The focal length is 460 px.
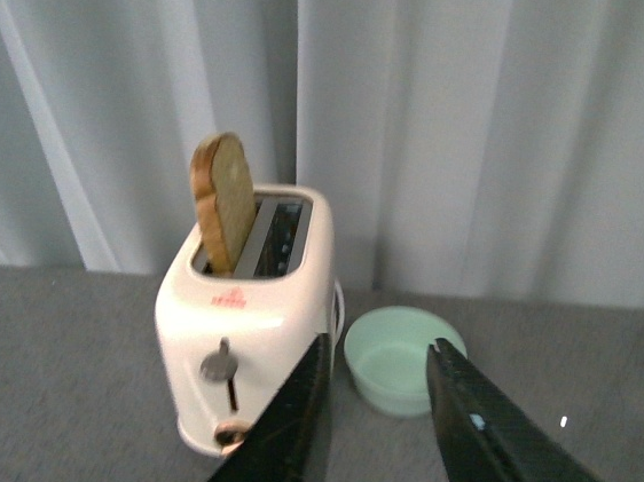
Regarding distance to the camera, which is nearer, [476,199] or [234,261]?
[234,261]

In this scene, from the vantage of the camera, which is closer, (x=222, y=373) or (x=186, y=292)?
(x=222, y=373)

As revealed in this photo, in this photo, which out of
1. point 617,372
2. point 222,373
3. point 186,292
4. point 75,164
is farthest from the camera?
point 75,164

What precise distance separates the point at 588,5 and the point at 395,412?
42.0cm

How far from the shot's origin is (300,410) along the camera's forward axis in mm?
74

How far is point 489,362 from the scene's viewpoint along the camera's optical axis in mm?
499

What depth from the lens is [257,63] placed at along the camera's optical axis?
18.18 inches

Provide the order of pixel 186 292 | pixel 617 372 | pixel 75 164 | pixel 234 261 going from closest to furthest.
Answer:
pixel 186 292, pixel 234 261, pixel 617 372, pixel 75 164

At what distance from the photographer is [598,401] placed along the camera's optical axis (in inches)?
17.84

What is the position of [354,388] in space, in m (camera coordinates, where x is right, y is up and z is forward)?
(0.034, -0.151, 0.462)

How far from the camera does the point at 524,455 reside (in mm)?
63

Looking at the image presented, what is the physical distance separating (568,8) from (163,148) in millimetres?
456

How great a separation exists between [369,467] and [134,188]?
42.5cm

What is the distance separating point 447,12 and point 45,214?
0.558 metres

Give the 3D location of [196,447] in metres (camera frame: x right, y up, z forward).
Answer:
(-0.108, -0.177, 0.388)

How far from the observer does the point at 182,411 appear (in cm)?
37.4

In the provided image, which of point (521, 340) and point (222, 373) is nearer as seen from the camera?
point (222, 373)

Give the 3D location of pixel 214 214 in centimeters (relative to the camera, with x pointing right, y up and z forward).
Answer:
(-8.3, 2.0, 36.1)

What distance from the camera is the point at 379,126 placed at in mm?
509

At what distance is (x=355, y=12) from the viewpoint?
0.435m

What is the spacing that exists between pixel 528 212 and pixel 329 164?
244 millimetres

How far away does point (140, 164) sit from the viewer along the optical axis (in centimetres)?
56.9

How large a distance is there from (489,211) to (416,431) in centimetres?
26.5
